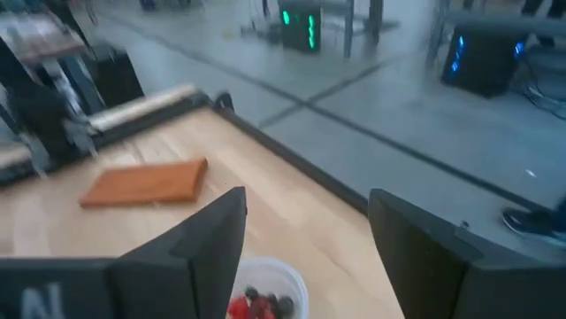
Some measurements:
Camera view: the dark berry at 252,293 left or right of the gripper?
Left
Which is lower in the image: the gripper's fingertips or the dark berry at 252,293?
The dark berry at 252,293
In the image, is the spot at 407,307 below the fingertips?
Yes
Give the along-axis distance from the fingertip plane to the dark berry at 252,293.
15.7 centimeters
